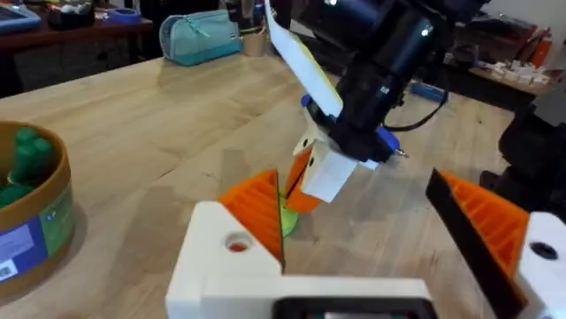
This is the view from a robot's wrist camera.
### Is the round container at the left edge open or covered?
Open at the top

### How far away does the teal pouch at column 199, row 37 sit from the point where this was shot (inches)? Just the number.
28.5

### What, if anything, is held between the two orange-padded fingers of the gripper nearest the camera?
Nothing

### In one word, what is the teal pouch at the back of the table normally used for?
Storage

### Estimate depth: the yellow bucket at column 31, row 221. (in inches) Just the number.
9.3

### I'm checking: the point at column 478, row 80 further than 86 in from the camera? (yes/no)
no

